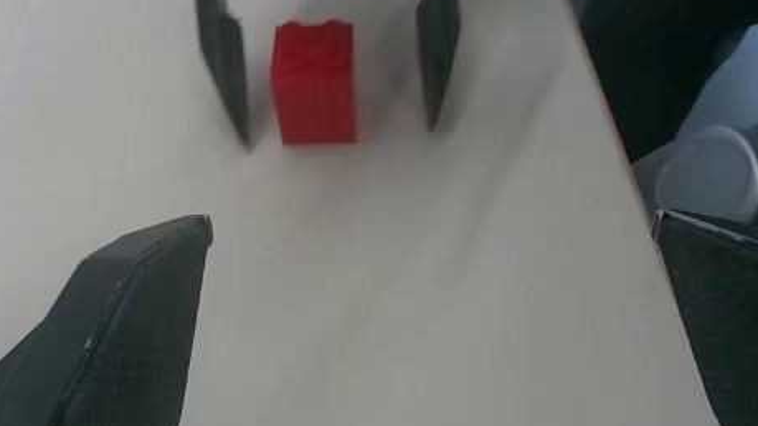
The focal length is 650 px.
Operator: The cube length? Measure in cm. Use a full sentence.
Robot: The maximum extent of the cube is roughly 4.6 cm.
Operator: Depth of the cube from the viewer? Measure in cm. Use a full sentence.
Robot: Looking through the camera, the cube is about 23.6 cm away.
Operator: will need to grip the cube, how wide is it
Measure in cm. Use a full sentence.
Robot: For the cube, the width is 3.0 cm.
